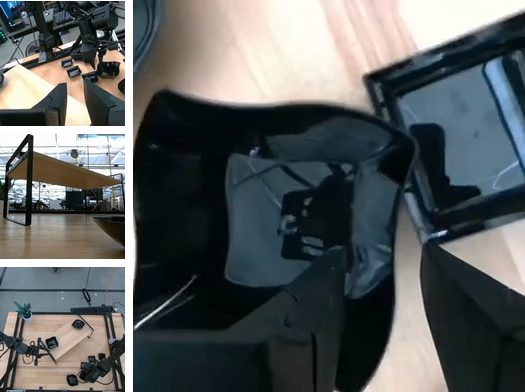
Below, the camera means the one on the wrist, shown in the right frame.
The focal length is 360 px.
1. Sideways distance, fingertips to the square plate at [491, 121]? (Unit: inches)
1.6 inches right
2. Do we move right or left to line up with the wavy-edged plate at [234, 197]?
Left
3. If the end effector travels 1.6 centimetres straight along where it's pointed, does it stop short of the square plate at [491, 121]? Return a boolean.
True
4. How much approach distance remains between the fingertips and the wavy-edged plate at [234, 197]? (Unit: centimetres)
2.3 centimetres
